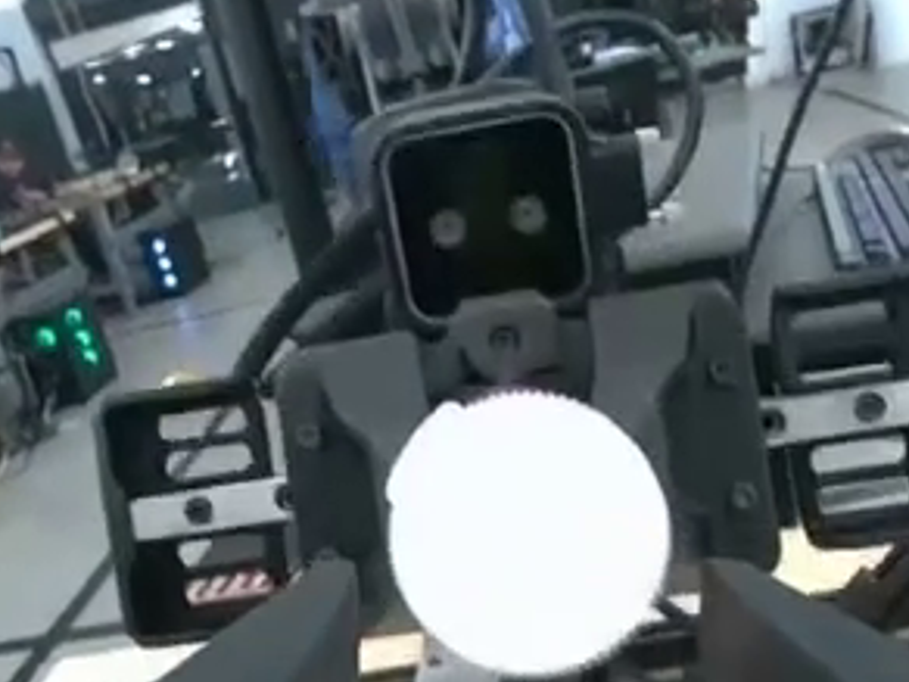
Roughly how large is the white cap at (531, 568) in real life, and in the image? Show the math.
True size ≈ 2.7 cm
Opposite edges: (523, 392), (536, 675)
Size in the image = √((536 - 523)² + (675 - 392)²) = 283 px
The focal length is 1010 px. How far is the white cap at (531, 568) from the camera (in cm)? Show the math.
Depth = focal length · true size / size in the image = 1010 · 2.7 / 283 = 9.6 cm
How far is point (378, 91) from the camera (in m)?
0.40
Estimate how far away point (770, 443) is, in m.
0.21
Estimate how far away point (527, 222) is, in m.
0.23
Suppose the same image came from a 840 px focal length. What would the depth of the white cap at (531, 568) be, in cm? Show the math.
Depth = focal length · true size / size in the image = 840 · 2.7 / 283 = 8.0 cm
